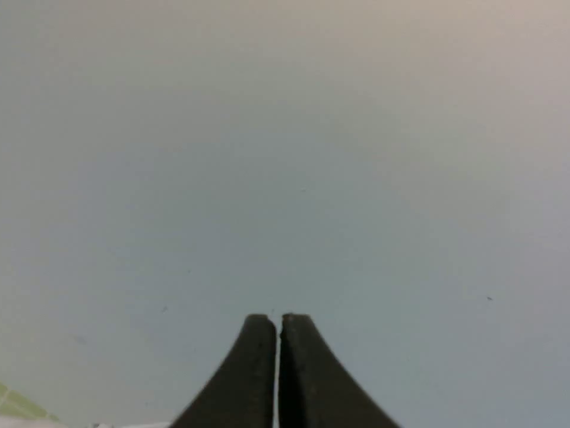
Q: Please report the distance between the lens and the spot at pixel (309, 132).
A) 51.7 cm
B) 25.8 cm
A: A)
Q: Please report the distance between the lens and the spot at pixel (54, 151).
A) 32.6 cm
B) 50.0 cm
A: B)
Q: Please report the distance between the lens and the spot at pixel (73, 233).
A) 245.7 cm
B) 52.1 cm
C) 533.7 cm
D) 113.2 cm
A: B)
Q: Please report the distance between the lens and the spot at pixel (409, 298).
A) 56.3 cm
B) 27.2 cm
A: A)
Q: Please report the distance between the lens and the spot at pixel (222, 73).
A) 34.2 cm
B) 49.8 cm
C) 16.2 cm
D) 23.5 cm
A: B)
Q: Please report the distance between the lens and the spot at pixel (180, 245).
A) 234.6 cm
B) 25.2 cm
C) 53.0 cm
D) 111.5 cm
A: C)
